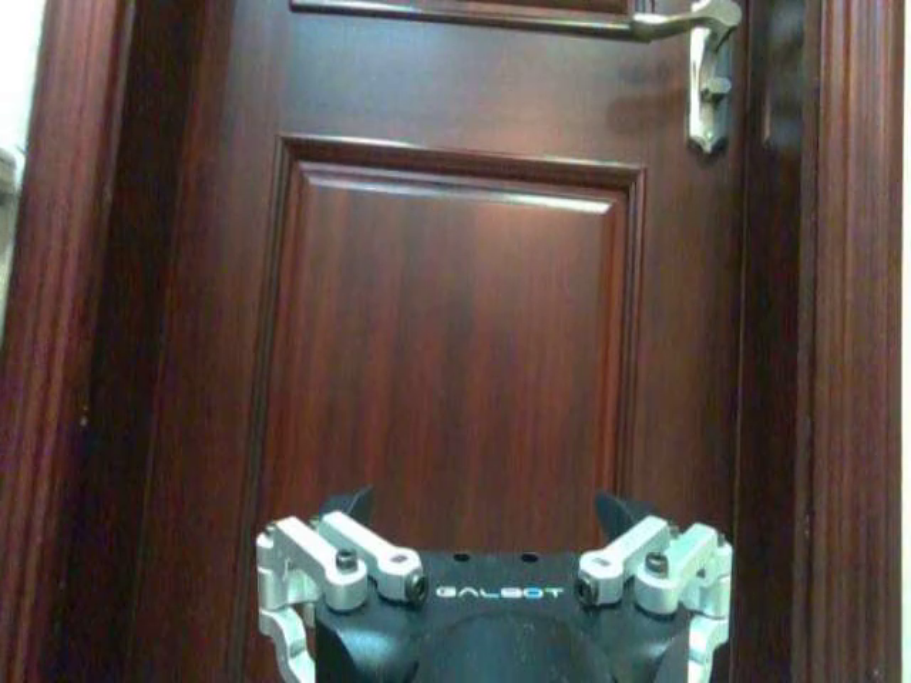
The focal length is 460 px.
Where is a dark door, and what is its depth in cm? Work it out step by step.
Pixel: (456, 357)
Endpoints: (165, 333), (737, 350)
Apparent size = sqrt((737 - 165)**2 + (350 - 333)**2) = 572 px
Physical size ~ 67.6 cm
Distance from the camera = focal length * physical size / apparent size = 460 * 67.6 / 572 = 54.4 cm
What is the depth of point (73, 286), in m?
0.44
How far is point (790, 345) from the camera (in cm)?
45.1
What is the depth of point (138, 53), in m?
0.48
